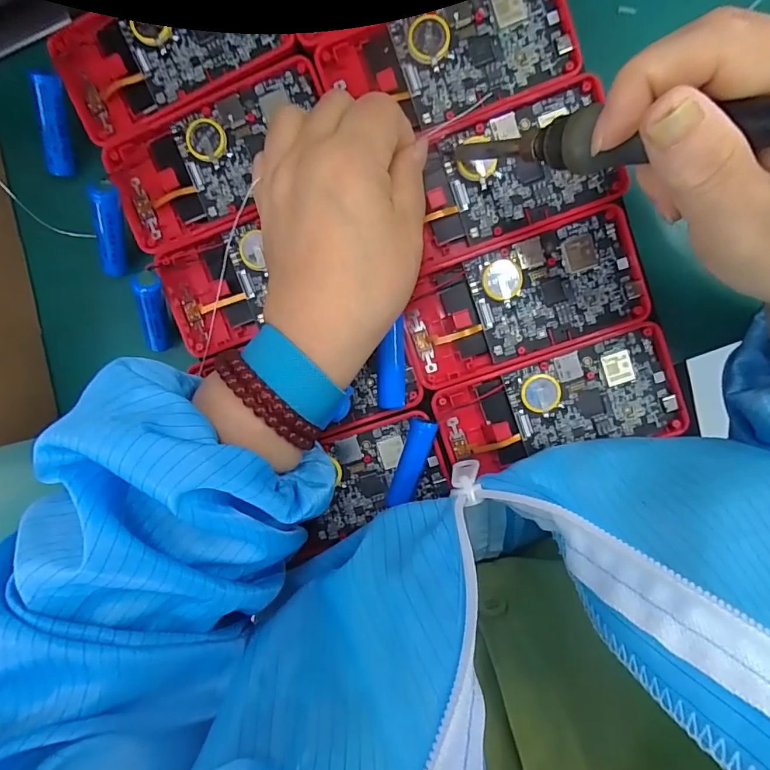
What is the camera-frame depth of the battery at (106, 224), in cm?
25.6
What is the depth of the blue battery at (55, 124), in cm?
25.6
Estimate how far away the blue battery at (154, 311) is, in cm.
26.0
